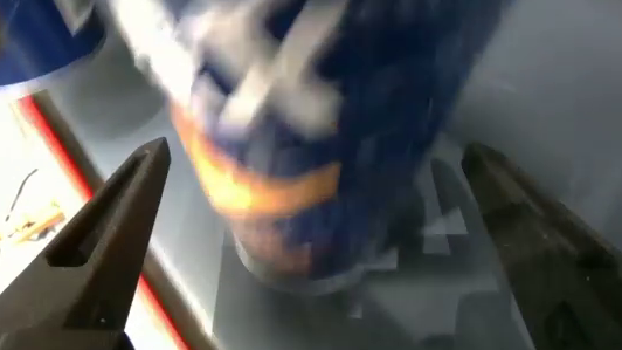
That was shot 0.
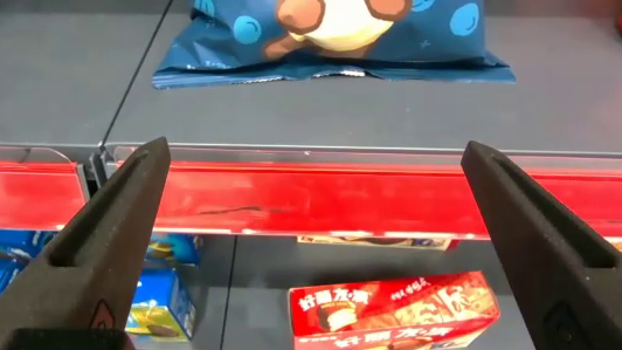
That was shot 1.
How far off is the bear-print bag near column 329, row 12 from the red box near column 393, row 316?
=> 13.9 inches
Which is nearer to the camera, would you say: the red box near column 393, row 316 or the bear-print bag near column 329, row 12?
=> The bear-print bag
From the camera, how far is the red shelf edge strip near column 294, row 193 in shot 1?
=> 7.7 inches
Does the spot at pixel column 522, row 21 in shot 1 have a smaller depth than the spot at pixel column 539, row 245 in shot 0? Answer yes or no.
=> No
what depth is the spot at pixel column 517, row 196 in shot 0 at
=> 3.8 inches
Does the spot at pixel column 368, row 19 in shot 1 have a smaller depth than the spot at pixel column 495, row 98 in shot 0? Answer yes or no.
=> Yes
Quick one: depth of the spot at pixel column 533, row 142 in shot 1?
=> 7.6 inches
